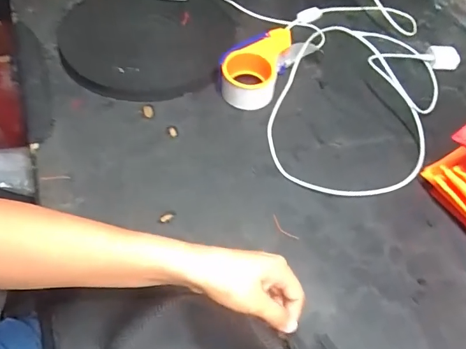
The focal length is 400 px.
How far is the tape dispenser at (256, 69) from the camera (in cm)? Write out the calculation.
Opposite edges: (278, 27), (249, 111)
Actual size ~ 14.0 cm
Size in the image = sqrt((278 - 249)**2 + (111 - 27)**2) = 89 px
Depth = focal length * actual size / size in the image = 400 * 14.0 / 89 = 62.9 cm
